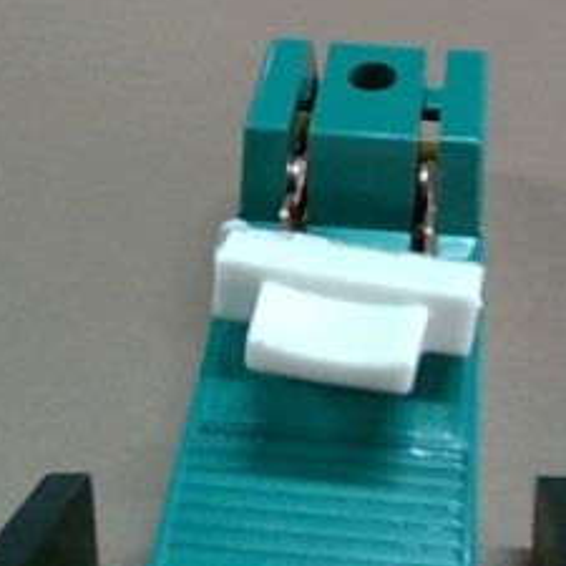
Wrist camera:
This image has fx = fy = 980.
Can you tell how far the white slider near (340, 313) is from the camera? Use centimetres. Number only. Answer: 13.4
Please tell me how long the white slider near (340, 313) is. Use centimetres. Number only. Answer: 3.7
